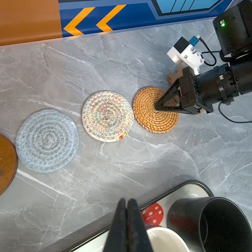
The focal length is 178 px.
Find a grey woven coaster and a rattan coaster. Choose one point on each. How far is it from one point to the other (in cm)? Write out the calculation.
Grey woven coaster: pixel (47, 140), depth ≈ 31.6 cm
Rattan coaster: pixel (150, 121), depth ≈ 38.0 cm
Gap in the image plane ≈ 19.4 cm
Depth gap = 38.0 - 31.6 = 6.4 cm
Straight-line distance = √(gap in the image plane² + depth gap²) = √(19.4² + 6.4²) = 20.4 cm
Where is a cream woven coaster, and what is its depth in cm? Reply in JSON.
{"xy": [107, 117], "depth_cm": 36.1}
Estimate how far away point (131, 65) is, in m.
0.44
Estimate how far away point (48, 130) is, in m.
0.32
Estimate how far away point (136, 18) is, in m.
0.50
